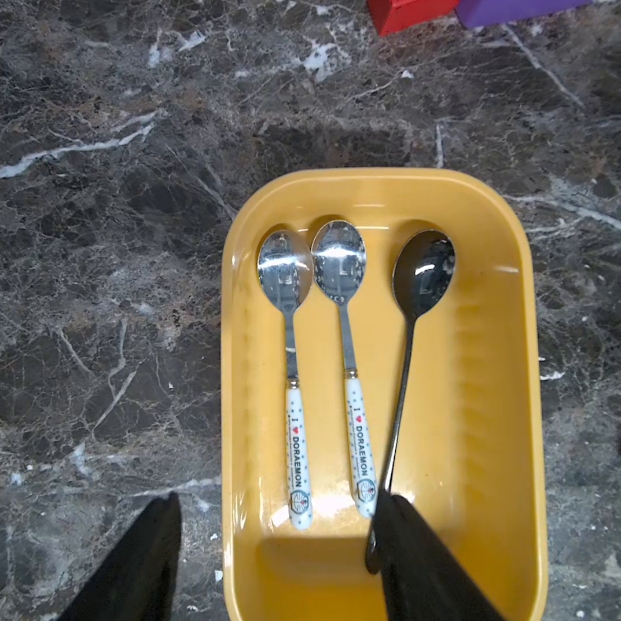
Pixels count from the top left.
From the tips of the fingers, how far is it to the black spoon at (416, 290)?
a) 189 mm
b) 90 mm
a)
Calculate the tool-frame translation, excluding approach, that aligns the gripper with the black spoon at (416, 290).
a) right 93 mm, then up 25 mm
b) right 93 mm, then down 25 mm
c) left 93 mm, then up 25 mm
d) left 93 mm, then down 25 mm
b)
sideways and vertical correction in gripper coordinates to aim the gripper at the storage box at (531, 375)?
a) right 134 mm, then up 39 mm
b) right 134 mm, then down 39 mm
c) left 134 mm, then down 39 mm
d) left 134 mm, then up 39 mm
b)
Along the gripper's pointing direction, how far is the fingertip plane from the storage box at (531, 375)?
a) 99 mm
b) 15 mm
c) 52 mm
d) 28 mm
a)
